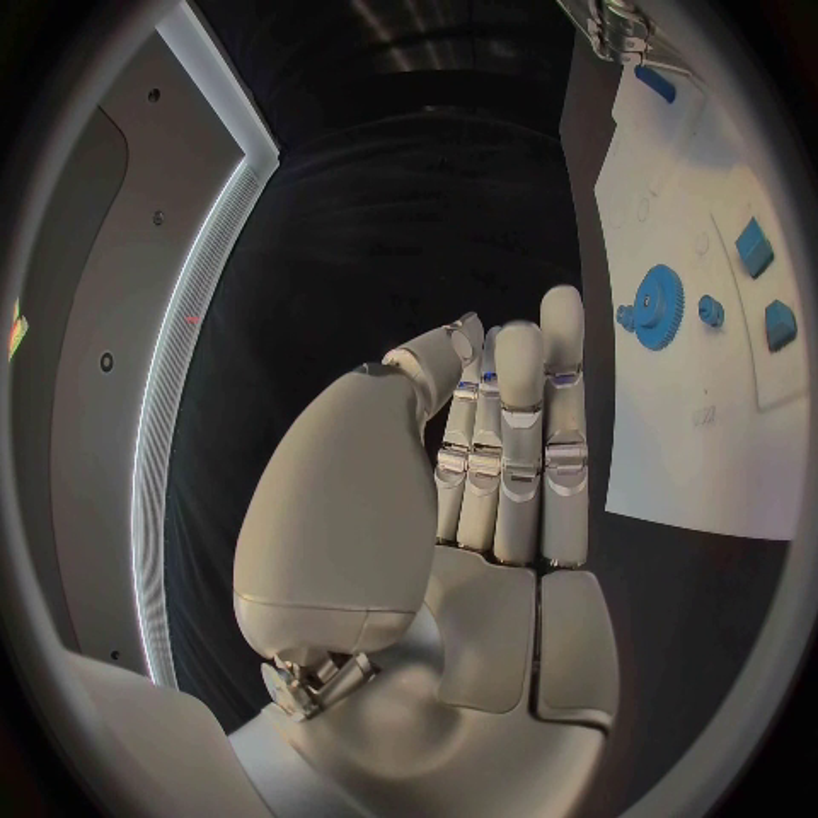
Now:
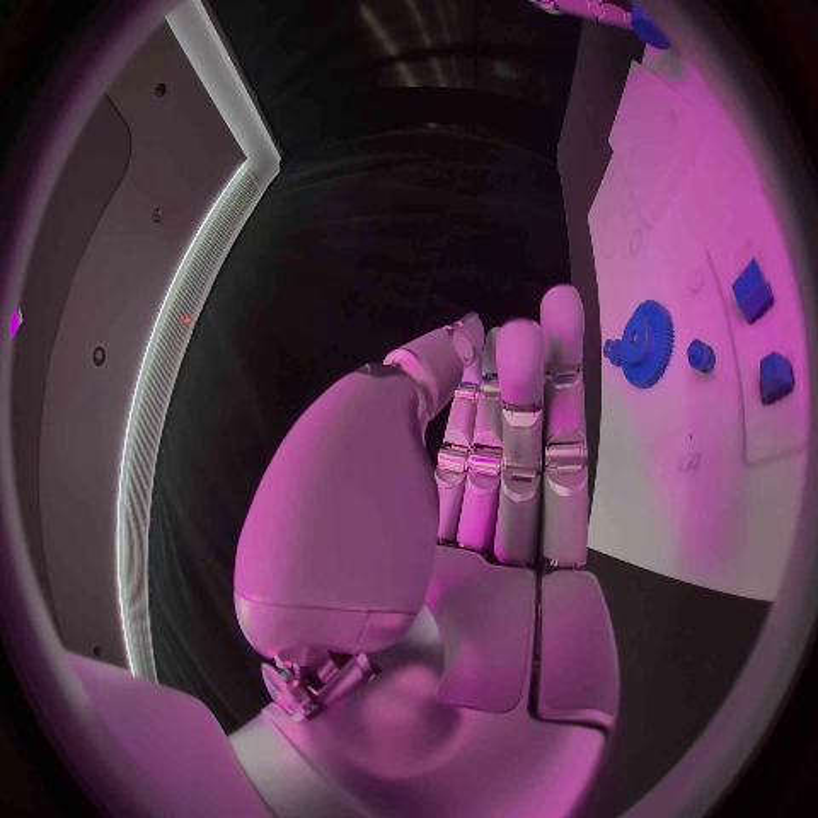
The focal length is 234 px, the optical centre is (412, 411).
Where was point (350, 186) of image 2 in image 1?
[351, 175]
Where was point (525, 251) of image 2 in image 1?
[531, 229]
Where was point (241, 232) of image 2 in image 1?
[243, 230]
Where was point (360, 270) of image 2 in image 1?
[366, 256]
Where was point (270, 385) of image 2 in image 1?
[279, 377]
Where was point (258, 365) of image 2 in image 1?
[267, 358]
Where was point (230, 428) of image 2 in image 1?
[242, 423]
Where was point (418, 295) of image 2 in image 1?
[425, 278]
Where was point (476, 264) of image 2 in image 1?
[482, 245]
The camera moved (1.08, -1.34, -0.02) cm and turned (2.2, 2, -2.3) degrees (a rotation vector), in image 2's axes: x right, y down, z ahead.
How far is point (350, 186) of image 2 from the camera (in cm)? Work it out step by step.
In image 1: (351, 175)
Lens distortion: too large to triangulate
Estimated depth ≈ 86.8 cm
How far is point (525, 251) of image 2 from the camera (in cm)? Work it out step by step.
In image 1: (531, 229)
Lens distortion: too large to triangulate
Estimated depth ≈ 61.9 cm
